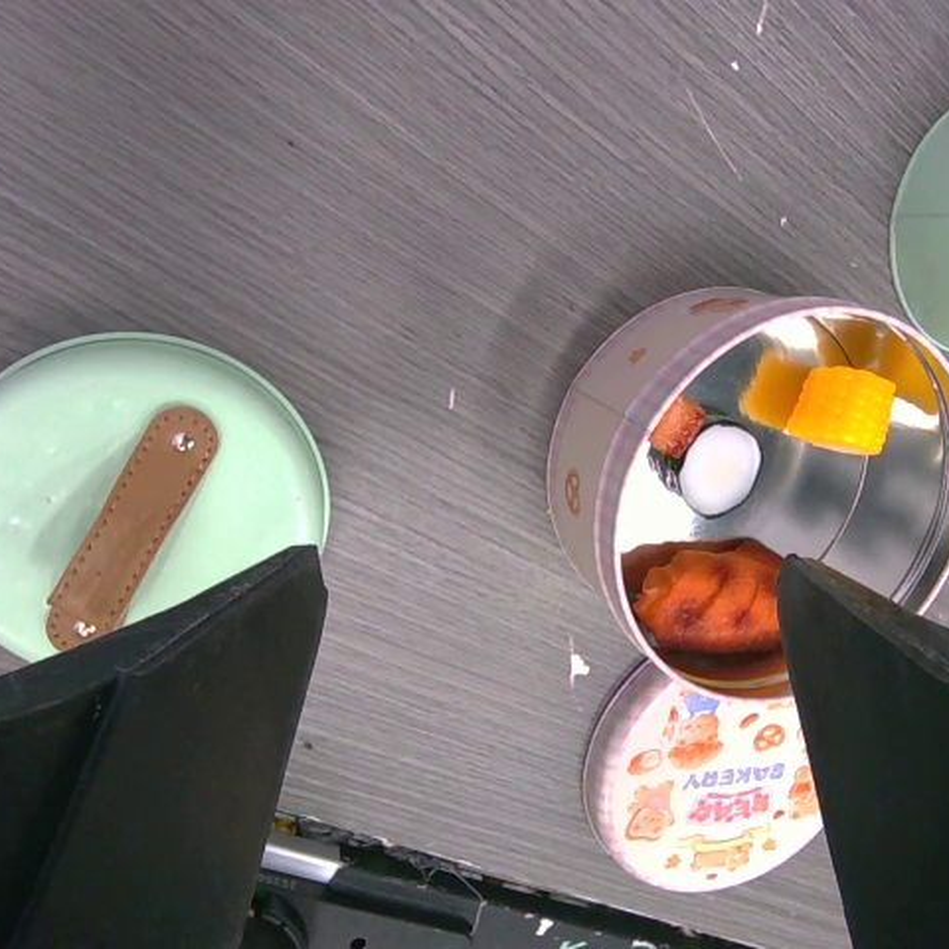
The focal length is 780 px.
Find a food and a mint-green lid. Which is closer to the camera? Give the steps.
Food: pixel (710, 602), depth: about 28.2 cm
Mint-green lid: pixel (30, 463), depth: about 20.9 cm
Comparison: 20.9 < 28.2
Closer to the camera: mint-green lid
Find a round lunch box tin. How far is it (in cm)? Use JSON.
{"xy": [698, 781], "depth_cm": 33.2}
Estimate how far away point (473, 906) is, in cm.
32.9
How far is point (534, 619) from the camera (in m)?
0.300
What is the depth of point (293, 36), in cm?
22.2
